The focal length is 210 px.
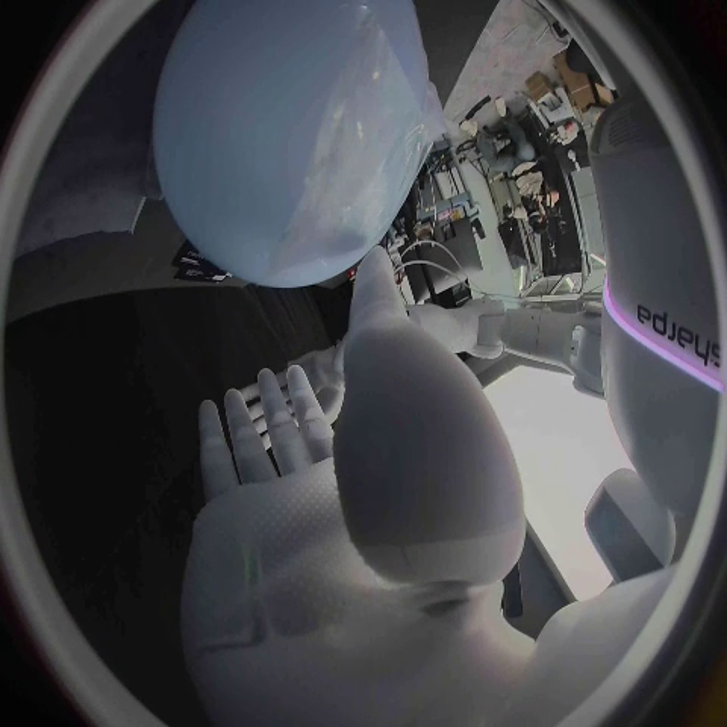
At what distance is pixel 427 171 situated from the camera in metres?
1.179

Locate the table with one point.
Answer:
[108, 411]

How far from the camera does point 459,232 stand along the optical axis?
124.5cm
